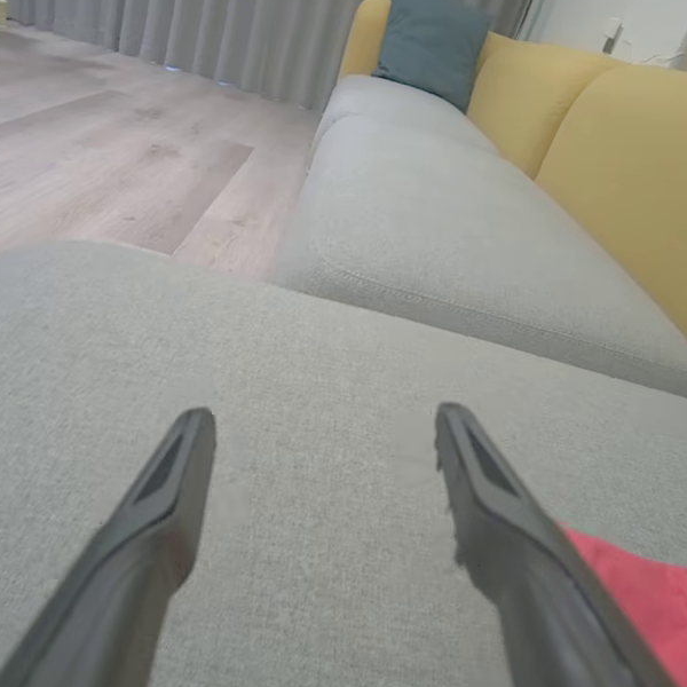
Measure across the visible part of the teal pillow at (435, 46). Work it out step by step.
Physical size ~ 43.5 cm
Edges: (385, 32), (478, 58)
Size in pixels = sqrt((478 - 385)**2 + (58 - 32)**2) = 97 px
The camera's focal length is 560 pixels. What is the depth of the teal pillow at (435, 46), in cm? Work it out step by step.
Depth = focal length * physical size / size in pixels = 560 * 43.5 / 97 = 251.1 cm
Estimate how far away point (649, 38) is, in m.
1.77
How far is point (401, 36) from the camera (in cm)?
247.0
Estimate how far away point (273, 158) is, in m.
2.26
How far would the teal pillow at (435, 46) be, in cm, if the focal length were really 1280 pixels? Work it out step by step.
Depth = focal length * physical size / size in pixels = 1280 * 43.5 / 97 = 574.0 cm
